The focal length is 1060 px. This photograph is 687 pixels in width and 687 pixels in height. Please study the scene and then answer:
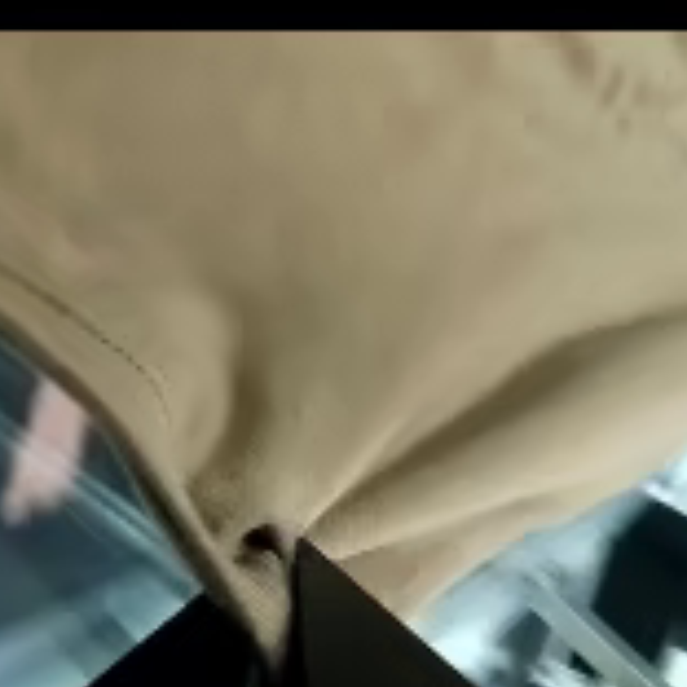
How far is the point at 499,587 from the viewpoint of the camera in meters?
0.64

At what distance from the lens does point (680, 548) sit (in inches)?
30.30

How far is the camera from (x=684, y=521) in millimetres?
793

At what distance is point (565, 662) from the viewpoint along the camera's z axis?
30.42 inches

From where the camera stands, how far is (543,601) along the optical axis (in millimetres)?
644

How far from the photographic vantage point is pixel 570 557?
707mm

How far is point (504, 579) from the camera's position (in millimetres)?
645

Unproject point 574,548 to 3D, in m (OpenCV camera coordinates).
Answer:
(0.155, 0.138, 0.712)

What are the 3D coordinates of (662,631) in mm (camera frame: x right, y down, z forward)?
(229, 207, 761)

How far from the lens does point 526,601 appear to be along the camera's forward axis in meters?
0.65

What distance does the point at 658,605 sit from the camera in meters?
0.76

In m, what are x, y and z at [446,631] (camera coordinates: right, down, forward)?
(0.060, 0.167, 0.606)
